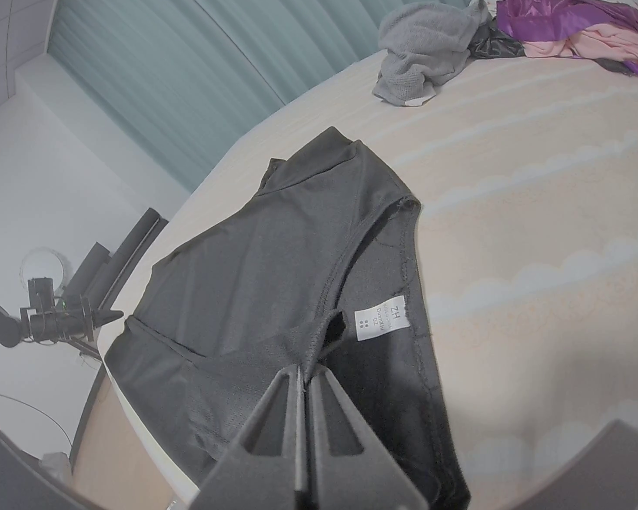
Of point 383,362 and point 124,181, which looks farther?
point 124,181

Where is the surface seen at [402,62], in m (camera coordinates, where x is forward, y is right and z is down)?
(0.234, 0.116, -0.252)

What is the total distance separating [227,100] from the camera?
1.42 meters

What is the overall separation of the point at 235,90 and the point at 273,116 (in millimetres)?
645

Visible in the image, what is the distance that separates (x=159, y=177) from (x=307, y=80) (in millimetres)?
1888

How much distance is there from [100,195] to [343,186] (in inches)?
103.20

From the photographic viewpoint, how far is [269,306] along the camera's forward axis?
18.5 cm

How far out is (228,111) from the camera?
1.50m

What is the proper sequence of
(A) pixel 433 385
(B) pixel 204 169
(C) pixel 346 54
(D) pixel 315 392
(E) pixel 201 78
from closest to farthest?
1. (D) pixel 315 392
2. (A) pixel 433 385
3. (C) pixel 346 54
4. (E) pixel 201 78
5. (B) pixel 204 169

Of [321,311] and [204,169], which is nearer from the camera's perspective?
[321,311]

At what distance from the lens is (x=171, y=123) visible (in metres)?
1.64

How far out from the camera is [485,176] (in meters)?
0.14

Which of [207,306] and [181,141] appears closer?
[207,306]

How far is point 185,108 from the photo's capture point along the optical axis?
4.972ft

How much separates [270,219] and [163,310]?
0.775ft

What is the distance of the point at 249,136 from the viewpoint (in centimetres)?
110.8

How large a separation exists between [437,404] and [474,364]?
2.5cm

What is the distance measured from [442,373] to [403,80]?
1.069 ft

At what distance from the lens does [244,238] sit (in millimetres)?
288

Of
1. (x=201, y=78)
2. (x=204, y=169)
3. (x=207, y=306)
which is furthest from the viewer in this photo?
(x=204, y=169)

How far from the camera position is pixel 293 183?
293 millimetres

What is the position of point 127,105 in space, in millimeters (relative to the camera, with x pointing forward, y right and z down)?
(1457, -1827, -1462)

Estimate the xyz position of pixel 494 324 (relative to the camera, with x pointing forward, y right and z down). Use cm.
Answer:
(9.3, 8.6, 3.4)
